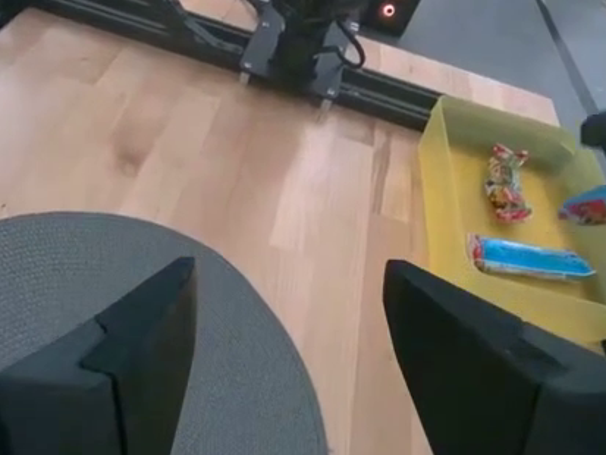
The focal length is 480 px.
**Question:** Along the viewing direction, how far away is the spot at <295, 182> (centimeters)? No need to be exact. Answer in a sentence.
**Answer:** The spot at <295, 182> is at a depth of 50 cm.

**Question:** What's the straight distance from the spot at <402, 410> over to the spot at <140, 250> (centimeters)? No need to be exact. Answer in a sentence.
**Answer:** The distance from the spot at <402, 410> to the spot at <140, 250> is 25 cm.

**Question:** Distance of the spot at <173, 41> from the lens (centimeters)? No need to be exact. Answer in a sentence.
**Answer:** The spot at <173, 41> is at a depth of 57 cm.

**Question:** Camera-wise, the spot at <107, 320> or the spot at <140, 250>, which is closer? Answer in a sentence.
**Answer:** Looking at the spot at <107, 320> and the spot at <140, 250>, what sits nearer the lens is the spot at <107, 320>.

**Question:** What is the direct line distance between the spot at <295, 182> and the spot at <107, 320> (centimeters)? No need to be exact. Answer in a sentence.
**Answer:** The segment joining the spot at <295, 182> and the spot at <107, 320> has a length of 44 cm.

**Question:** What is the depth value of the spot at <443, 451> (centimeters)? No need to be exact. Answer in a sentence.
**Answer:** The camera depth at the spot at <443, 451> is 9 cm.

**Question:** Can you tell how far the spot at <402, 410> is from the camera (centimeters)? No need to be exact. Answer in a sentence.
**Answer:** Relative to the camera, the spot at <402, 410> sits at a depth of 38 cm.

